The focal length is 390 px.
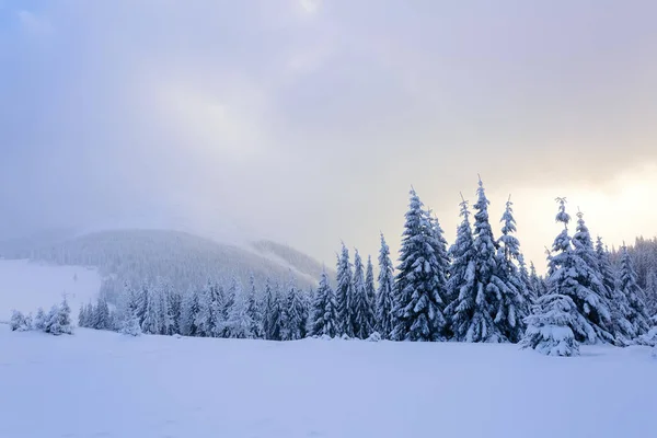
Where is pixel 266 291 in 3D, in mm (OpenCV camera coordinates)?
(-11074, 13034, 70188)

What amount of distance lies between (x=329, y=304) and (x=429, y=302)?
20.2m

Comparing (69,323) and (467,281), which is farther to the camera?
(467,281)

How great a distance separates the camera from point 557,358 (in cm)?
1298

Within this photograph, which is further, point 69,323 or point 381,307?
point 381,307

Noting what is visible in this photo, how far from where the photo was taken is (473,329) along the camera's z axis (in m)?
25.8

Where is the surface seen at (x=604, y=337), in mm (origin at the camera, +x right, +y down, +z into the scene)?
(14873, 6391, 21094)

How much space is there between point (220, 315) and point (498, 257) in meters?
55.7

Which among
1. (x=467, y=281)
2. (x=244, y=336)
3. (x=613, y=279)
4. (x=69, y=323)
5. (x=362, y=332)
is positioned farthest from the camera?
(x=244, y=336)

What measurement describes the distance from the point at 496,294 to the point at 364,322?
23.4 m

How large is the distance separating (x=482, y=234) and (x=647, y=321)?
102 feet

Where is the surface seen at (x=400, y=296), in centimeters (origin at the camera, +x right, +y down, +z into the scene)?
(526, 566, 2877)

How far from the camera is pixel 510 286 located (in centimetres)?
2650

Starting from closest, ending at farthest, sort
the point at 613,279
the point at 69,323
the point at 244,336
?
1. the point at 69,323
2. the point at 613,279
3. the point at 244,336

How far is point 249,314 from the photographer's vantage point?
66.6 metres

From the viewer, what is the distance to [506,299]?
26.5 m

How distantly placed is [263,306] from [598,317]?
195ft

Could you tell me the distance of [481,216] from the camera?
1096 inches

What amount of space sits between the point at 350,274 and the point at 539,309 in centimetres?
3303

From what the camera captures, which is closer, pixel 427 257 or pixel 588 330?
pixel 588 330

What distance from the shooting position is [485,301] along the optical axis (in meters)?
26.3

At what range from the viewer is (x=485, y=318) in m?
26.1

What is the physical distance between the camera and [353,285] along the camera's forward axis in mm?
48469
